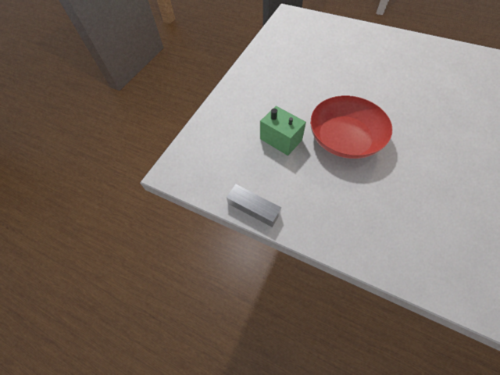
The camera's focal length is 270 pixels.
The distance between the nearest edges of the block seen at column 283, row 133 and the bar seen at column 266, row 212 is 0.111m.
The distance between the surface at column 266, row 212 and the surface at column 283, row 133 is 0.143m.
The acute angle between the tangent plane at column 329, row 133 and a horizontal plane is 0 deg.
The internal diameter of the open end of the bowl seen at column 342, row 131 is 0.143m.
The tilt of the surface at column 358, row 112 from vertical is 45 deg.
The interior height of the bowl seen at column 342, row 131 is 0.033m.
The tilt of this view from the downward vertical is 30 deg.
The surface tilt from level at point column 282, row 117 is 0 deg.
